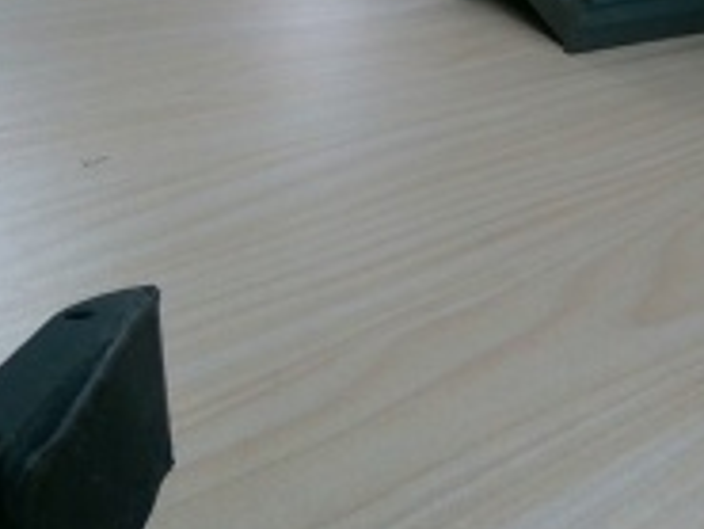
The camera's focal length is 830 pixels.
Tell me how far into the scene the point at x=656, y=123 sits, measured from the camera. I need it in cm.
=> Approximately 33.3 cm.
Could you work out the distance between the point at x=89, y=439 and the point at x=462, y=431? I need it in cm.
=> Approximately 12.4 cm.
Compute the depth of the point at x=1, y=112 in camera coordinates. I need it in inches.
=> Approximately 12.2 in.
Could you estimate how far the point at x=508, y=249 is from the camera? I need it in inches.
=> Approximately 9.9 in.
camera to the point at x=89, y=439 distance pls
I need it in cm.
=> Approximately 7.7 cm.
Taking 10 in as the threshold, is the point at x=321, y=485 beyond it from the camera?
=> No.
